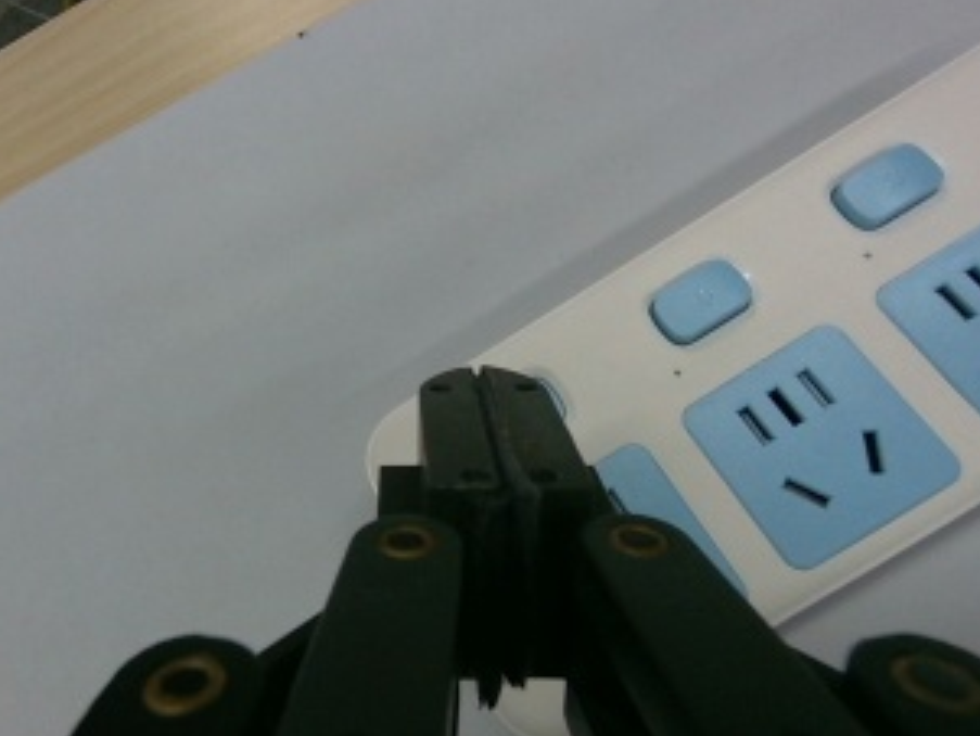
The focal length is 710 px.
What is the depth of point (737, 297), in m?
0.134
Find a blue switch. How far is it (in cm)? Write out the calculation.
Position in the image: (887, 187)
Edges: (845, 214), (929, 158)
Size in pixels = sqrt((929 - 845)**2 + (214 - 158)**2) = 101 px
Real size ~ 1.9 cm
Depth = focal length * real size / size in pixels = 710 * 1.9 / 101 = 13.4 cm
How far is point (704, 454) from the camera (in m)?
0.128
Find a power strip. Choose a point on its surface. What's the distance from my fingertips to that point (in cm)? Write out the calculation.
Where the fingertips would meet: at (480, 425), depth ~ 11.4 cm
Power strip: at (828, 369), depth ~ 12.8 cm
Ahead = object depth - fingertip depth = 12.8 - 11.4 = 1.4 cm
Right of the fingertips ~ 6.5 cm
Down from the fingertips ~ -0.9 cm
Total distance = sqrt(ahead**2 + right**2 + down**2) = sqrt(1.4**2 + 6.5**2 + (-0.9)**2) = 6.7 cm
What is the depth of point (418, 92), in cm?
20.7
